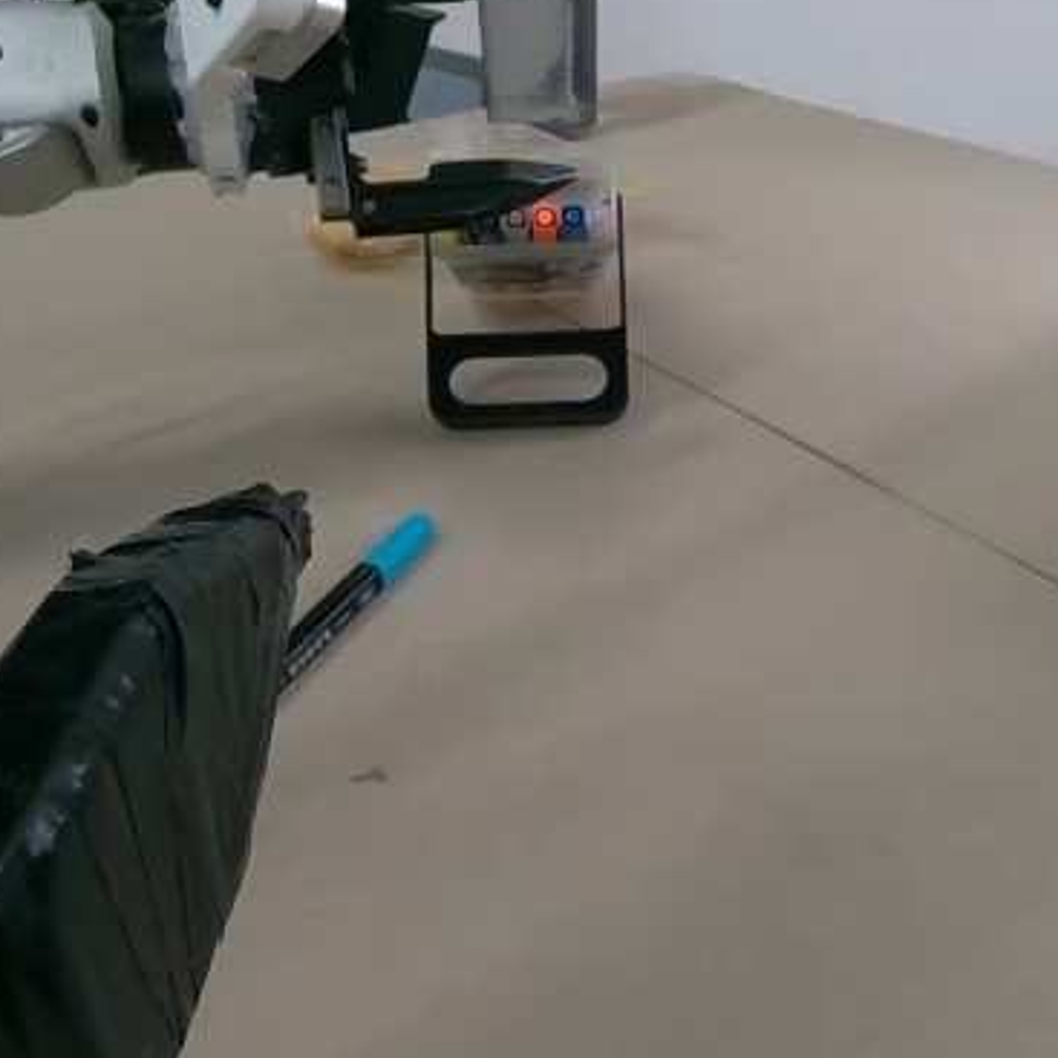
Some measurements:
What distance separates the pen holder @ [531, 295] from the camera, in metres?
0.433 metres

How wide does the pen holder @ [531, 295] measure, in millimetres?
76 millimetres

